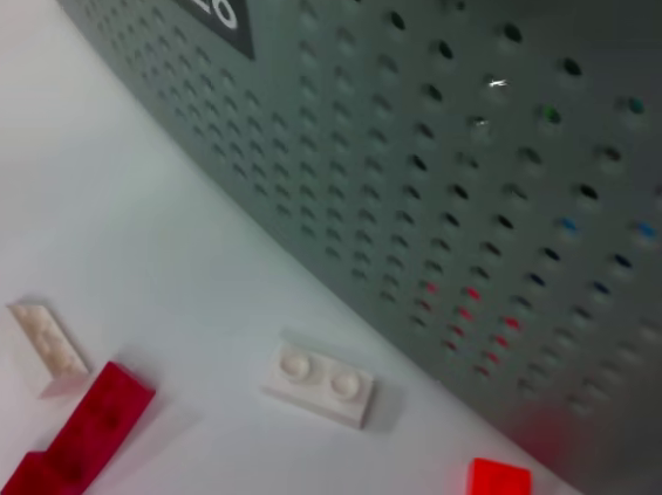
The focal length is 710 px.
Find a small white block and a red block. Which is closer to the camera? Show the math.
Small white block: pixel (306, 378), depth ≈ 21.8 cm
Red block: pixel (491, 478), depth ≈ 19.5 cm
Comparison: 19.5 < 21.8
Closer to the camera: red block
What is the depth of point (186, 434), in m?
0.211
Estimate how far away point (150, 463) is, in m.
0.207
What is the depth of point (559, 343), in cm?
14.6
